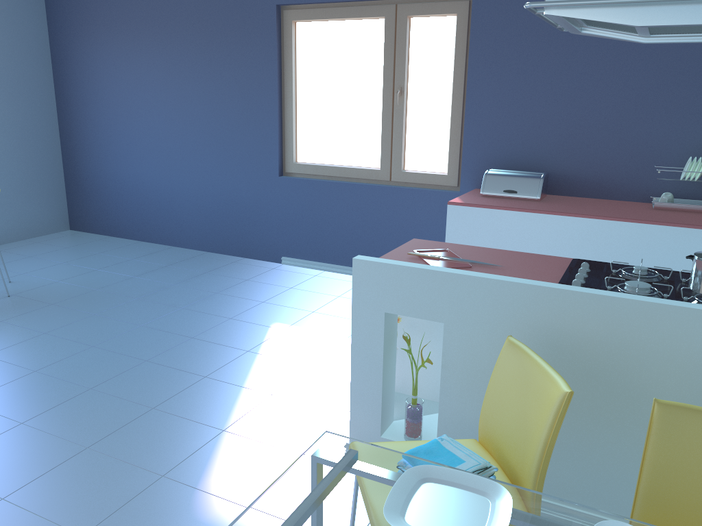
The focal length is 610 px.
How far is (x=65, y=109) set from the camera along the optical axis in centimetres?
569

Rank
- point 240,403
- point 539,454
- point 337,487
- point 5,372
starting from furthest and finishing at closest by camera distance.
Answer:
1. point 5,372
2. point 240,403
3. point 539,454
4. point 337,487

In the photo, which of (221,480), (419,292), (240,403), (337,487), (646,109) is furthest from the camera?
(646,109)

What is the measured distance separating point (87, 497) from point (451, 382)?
4.31ft

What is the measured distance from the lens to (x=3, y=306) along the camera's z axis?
3.91 m

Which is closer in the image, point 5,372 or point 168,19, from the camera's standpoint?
point 5,372

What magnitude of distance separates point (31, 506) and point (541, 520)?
1.73 metres

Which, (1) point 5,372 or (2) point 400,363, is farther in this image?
(1) point 5,372

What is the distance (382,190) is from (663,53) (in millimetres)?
1947

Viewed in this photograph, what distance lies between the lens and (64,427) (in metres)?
2.53

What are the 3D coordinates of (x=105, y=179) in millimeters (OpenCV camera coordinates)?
(-2285, -777, 5668)

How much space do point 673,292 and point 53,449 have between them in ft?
7.62

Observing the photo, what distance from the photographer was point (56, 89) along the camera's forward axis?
5679mm

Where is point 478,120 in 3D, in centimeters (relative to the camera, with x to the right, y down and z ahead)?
(84, -94, 400)

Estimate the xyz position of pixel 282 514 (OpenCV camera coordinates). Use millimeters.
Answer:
(-129, 473, 1145)

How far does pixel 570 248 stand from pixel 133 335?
2502 millimetres

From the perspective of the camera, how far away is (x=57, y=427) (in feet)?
8.27

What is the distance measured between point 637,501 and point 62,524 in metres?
1.71

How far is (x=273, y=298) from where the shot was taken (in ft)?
13.6

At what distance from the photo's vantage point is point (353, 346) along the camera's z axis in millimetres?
2217

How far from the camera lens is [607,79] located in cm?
360

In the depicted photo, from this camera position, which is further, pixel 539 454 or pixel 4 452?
pixel 4 452

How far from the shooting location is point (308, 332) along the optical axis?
3568 mm
